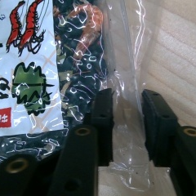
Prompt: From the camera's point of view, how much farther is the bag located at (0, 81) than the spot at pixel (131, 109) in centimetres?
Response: around 2.5 cm

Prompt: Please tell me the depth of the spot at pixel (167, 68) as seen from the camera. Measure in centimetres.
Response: around 10.8 cm

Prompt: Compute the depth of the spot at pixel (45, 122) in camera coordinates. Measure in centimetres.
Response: around 11.2 cm

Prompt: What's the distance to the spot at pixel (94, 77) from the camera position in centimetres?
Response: around 10.4 cm

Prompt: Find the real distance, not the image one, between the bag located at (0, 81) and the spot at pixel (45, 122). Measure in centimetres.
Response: around 4.1 cm

